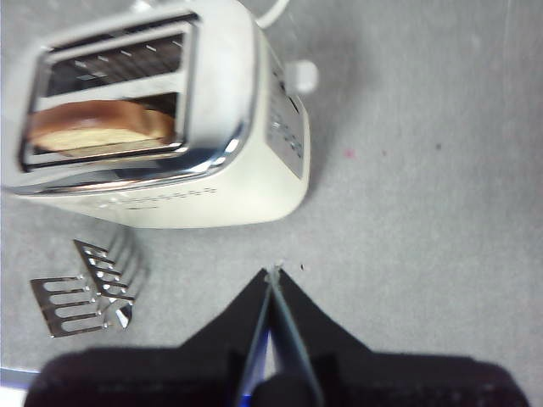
fingertip-to-toaster displacement ... 5.8 centimetres left, 6.7 centimetres up and 18.2 centimetres forward
